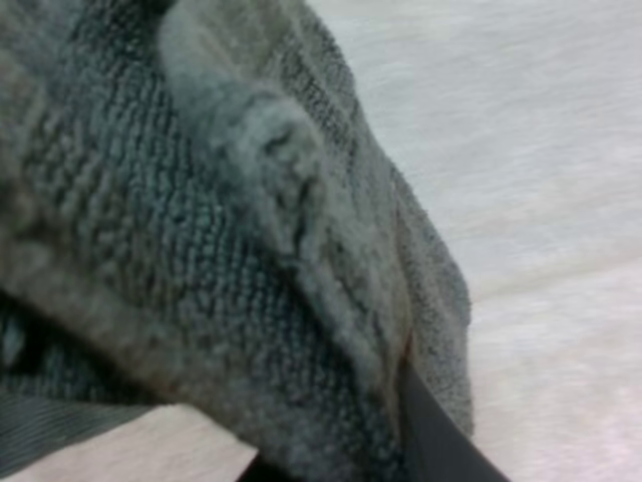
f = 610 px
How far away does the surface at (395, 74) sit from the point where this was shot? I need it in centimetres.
23.2 centimetres

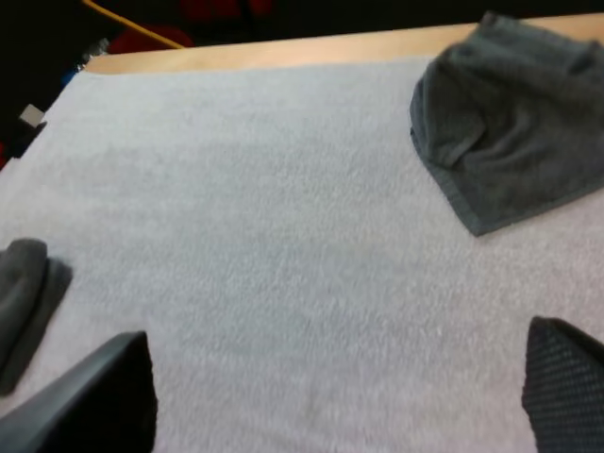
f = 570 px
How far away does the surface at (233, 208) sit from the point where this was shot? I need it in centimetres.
62.2 centimetres

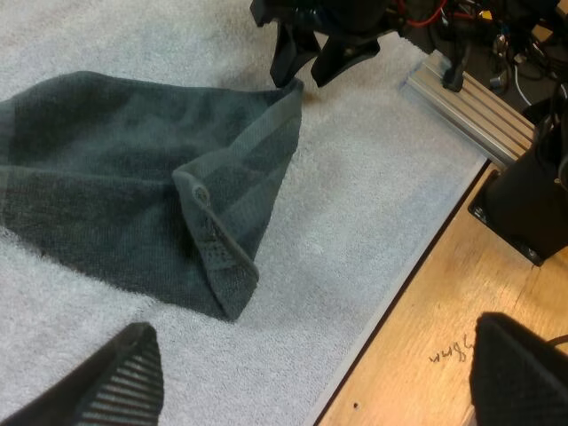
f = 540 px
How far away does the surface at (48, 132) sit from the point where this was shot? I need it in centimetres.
41.5 centimetres

